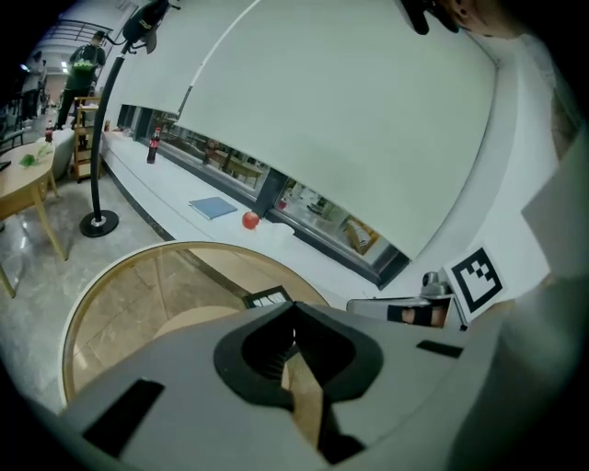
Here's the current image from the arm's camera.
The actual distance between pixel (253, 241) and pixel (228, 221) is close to 16.1cm.
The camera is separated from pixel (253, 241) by 59.5cm.
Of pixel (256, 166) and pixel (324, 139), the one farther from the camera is pixel (256, 166).
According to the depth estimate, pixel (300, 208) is 91.6cm from the camera.
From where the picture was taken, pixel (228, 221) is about 61.6cm away.
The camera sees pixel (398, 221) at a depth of 60.0cm.
